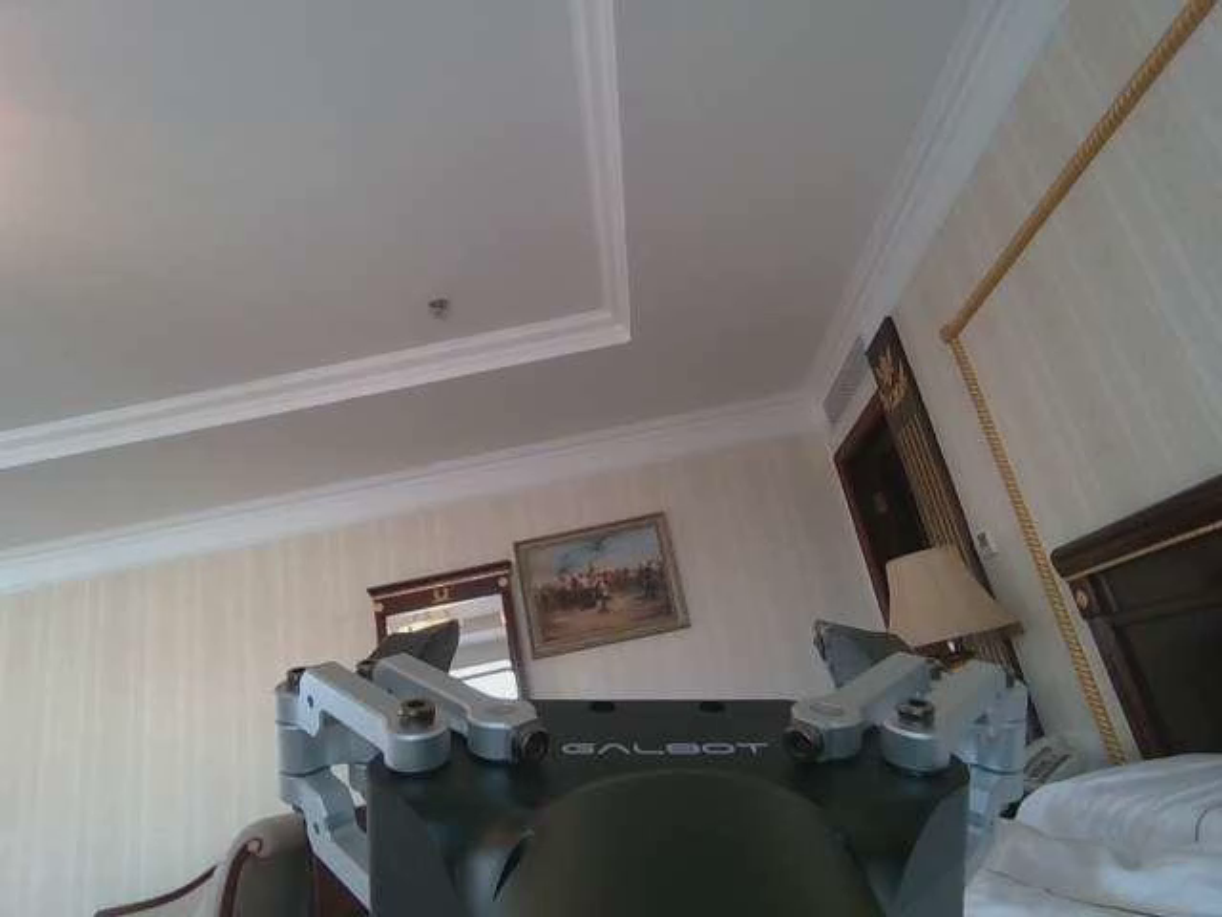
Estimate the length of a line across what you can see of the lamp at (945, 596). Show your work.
Actual size ~ 29.3 cm
Edge pixels: (934, 549), (956, 636)
Apparent size = sqrt((956 - 934)**2 + (636 - 549)**2) = 90 px
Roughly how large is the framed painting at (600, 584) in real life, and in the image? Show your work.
Actual size ~ 78.9 cm
Edge pixels: (523, 601), (676, 569)
Apparent size = sqrt((676 - 523)**2 + (601 - 569)**2) = 156 px
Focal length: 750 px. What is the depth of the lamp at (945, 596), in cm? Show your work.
Depth = focal length * actual size / apparent size = 750 * 29.3 / 90 = 244.2 cm
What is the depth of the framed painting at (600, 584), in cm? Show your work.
Depth = focal length * actual size / apparent size = 750 * 78.9 / 156 = 379.3 cm
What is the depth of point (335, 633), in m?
3.79
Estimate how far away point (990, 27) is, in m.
1.90
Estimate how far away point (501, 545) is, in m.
3.89
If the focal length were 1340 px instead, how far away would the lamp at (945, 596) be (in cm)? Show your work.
Depth = focal length * actual size / apparent size = 1340 * 29.3 / 90 = 436.2 cm
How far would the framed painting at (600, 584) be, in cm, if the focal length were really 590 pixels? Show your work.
Depth = focal length * actual size / apparent size = 590 * 78.9 / 156 = 298.4 cm
